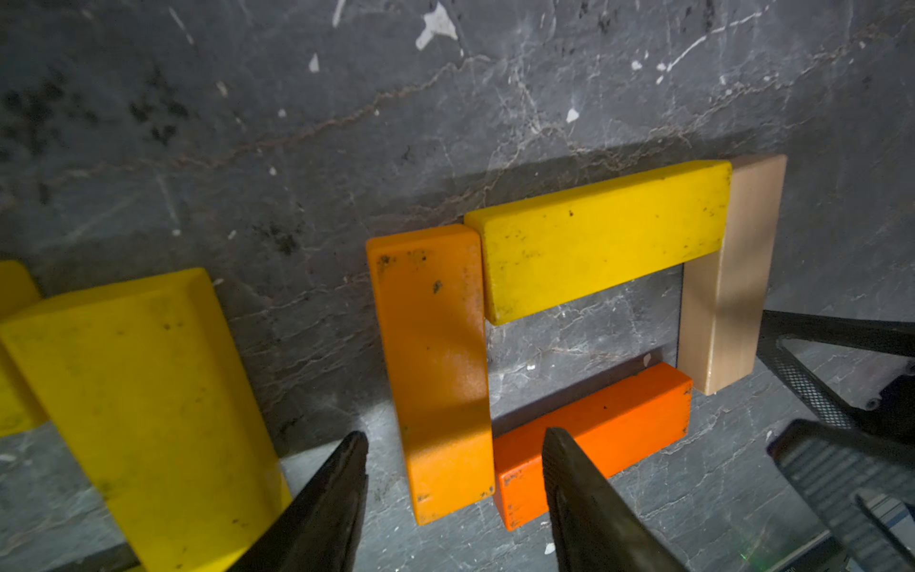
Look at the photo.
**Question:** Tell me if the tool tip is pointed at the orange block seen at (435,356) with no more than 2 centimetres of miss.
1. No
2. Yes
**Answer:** 1

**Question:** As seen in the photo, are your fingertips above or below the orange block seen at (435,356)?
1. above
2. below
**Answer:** 2

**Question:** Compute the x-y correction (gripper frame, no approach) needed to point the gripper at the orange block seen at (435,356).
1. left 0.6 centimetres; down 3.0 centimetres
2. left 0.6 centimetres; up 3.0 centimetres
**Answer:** 2

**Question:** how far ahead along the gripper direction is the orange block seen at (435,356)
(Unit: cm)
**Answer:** 0.6 centimetres

